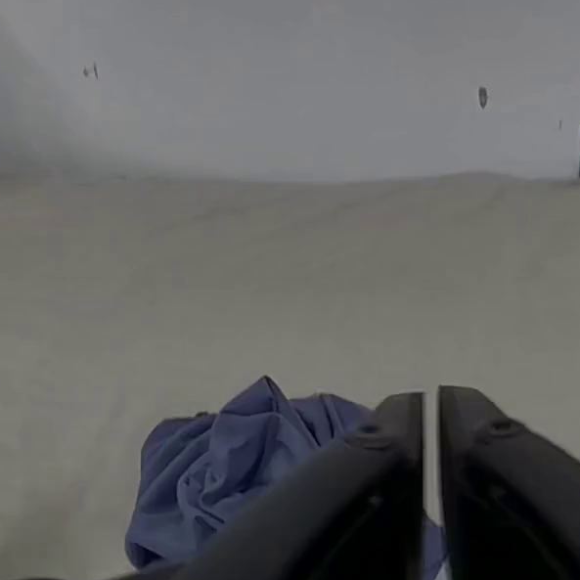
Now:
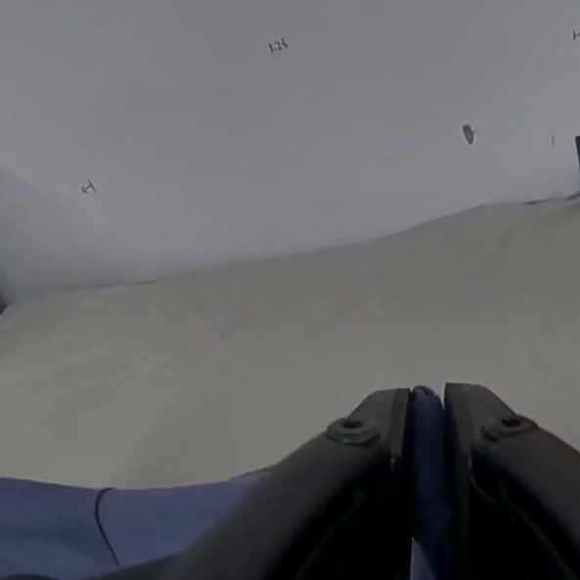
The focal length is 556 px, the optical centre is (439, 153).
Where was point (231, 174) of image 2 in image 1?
[240, 86]
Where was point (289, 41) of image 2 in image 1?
out of view
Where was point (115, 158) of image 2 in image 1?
[129, 46]
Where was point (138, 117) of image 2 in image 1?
[167, 9]
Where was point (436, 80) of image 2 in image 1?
[465, 39]
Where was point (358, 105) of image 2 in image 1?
[385, 45]
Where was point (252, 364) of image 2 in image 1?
[222, 241]
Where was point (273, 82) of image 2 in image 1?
[311, 4]
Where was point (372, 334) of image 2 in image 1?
[357, 237]
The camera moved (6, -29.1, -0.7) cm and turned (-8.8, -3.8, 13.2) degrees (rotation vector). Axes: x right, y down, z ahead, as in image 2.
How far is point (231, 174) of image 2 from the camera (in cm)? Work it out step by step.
In image 1: (240, 86)
Lens distortion: too large to triangulate
Estimated depth ≈ 123.6 cm
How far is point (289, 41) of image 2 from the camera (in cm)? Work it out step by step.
In image 1: out of view, so can't triangulate
Estimated depth ≈ 111.6 cm
